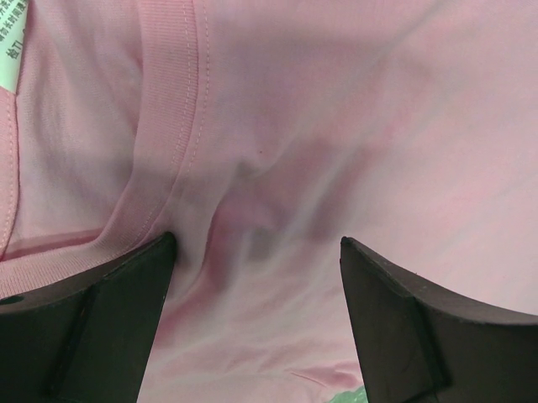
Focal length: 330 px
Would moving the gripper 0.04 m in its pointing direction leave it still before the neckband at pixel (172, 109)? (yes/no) no
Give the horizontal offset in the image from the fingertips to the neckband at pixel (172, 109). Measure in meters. Roughly 0.031 m to the left for the neckband at pixel (172, 109).
